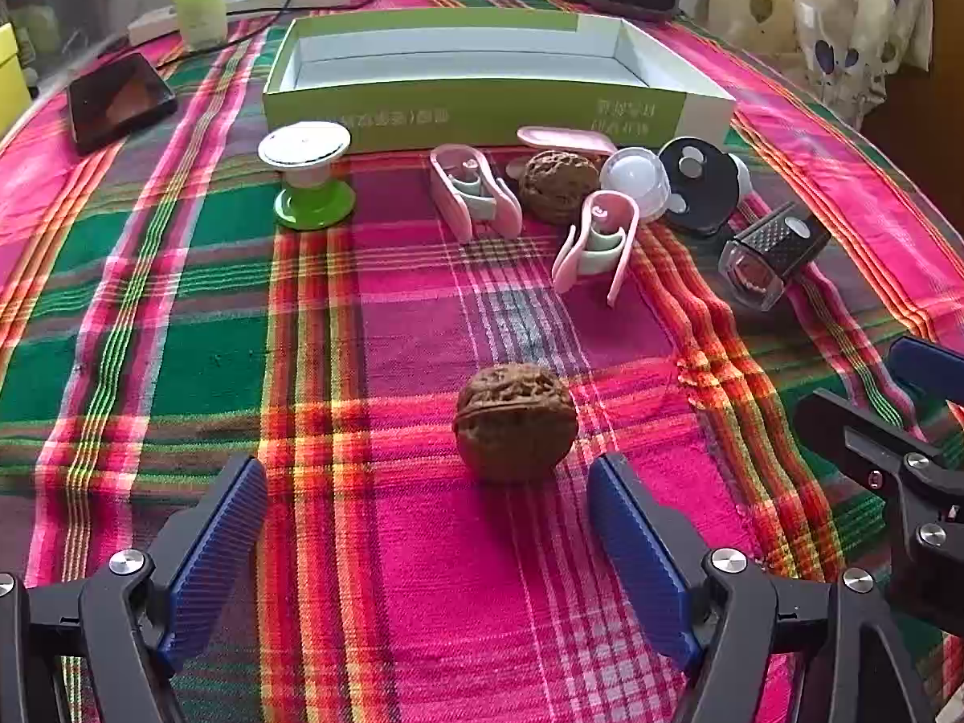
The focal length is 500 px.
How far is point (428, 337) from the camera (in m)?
0.149
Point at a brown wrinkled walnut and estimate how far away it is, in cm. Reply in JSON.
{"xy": [514, 415], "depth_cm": 10.6}
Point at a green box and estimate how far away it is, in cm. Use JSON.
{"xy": [514, 53], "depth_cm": 31.2}
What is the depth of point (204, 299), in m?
0.161
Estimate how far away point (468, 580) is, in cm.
10.3
